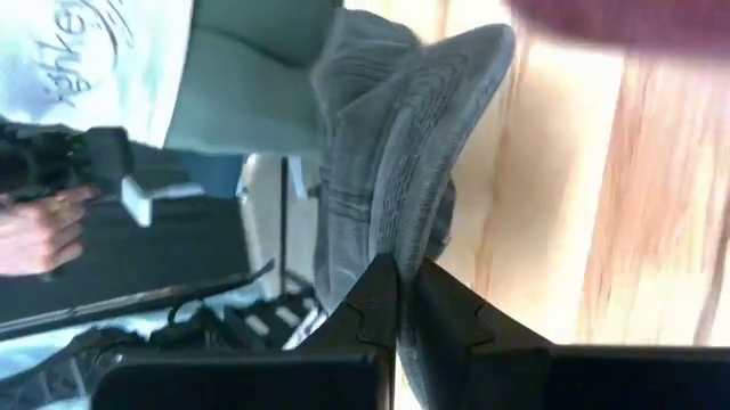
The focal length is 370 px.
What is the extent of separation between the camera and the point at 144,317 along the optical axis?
1.85 metres

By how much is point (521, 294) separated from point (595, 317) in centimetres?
3.4

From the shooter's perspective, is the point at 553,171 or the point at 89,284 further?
the point at 89,284

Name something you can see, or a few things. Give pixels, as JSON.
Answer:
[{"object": "dark grey hat", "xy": [392, 148]}]

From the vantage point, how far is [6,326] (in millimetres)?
1533

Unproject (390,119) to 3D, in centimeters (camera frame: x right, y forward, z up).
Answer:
(0.6, 12.1, 2.8)

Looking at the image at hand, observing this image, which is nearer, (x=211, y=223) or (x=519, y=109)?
(x=519, y=109)

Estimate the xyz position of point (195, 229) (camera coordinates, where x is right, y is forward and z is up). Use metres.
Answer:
(-1.031, 2.154, -0.139)

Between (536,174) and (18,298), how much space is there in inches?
85.32

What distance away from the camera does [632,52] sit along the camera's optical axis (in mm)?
144

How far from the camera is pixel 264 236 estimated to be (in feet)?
7.34

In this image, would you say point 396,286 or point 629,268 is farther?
point 629,268

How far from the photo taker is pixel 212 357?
0.04 m

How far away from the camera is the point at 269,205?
2148 mm

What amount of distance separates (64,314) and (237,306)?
5.540 feet

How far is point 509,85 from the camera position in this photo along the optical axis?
0.18 metres

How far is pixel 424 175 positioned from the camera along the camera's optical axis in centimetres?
9.5

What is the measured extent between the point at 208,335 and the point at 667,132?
19.68 inches
